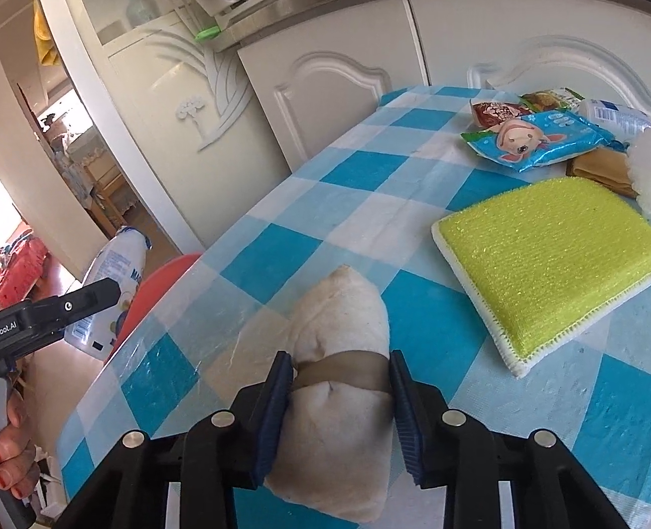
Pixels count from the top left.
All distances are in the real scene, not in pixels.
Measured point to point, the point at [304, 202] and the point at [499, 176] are 148 mm apart.
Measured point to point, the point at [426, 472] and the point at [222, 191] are 757 mm apart.
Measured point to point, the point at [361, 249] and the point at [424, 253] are 38 mm apart.
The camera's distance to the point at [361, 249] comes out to 182 mm.
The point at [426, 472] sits 57 mm from the camera.
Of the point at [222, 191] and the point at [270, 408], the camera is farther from the point at [222, 191].
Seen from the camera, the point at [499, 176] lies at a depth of 189 mm.
